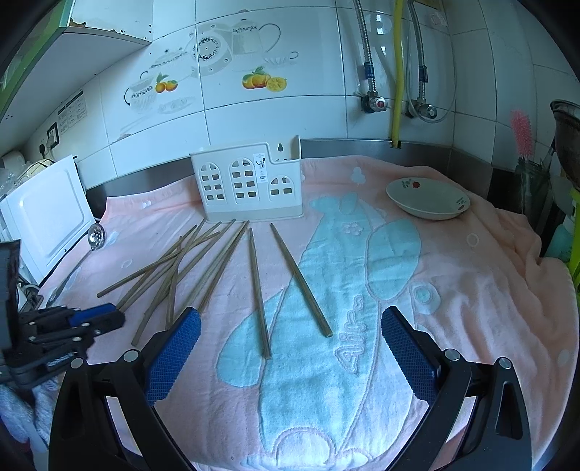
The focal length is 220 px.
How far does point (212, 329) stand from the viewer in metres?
0.22

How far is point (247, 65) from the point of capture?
1.223 feet

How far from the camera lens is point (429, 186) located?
1.425ft

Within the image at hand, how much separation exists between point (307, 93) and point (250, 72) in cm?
14.2

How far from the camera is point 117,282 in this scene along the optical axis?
28.5 centimetres

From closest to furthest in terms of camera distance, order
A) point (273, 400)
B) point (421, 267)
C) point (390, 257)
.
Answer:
point (273, 400) → point (421, 267) → point (390, 257)

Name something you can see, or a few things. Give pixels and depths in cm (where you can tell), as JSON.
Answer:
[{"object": "holder", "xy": [250, 181], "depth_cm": 36.6}, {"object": "white appliance", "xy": [47, 214]}, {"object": "spoon", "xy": [96, 236]}, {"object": "white dish", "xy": [428, 199], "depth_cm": 40.9}]

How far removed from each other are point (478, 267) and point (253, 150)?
1.288 ft

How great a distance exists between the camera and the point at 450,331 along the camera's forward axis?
0.576 ft

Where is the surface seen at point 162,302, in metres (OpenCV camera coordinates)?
(-0.166, 0.074, 0.253)

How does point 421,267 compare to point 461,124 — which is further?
point 461,124

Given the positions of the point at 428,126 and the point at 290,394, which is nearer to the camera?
the point at 290,394

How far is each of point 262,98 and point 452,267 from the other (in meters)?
0.50

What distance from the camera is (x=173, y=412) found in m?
0.14

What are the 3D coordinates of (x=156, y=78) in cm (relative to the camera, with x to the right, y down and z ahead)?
(-33.2, -42.1, 36.0)

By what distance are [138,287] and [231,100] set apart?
1.430 ft

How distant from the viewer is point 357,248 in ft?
1.03

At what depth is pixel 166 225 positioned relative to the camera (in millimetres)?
431
